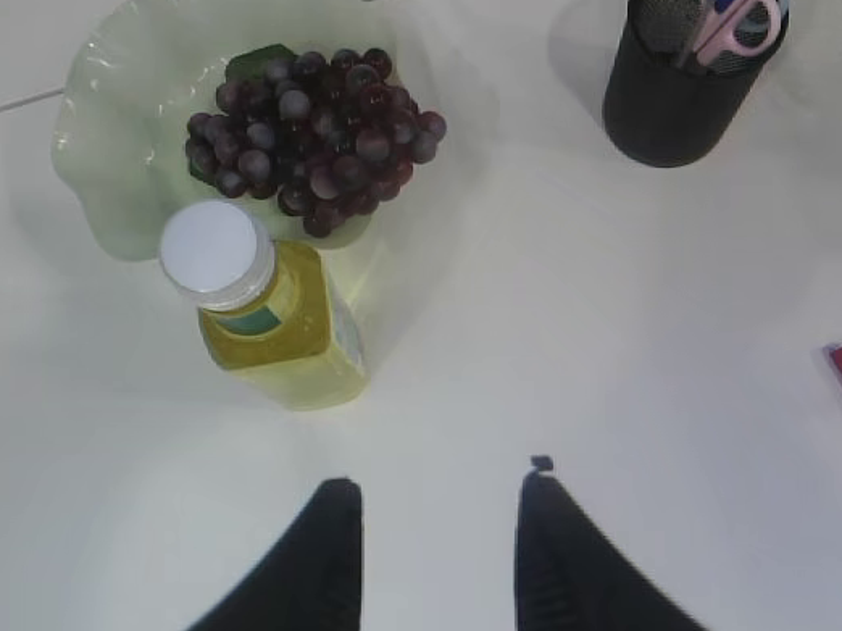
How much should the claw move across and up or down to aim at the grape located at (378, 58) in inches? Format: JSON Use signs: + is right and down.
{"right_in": -1.3, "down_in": -2.1}

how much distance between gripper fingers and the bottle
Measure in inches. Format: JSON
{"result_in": 9.5}

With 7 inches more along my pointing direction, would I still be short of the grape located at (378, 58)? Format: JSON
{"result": true}

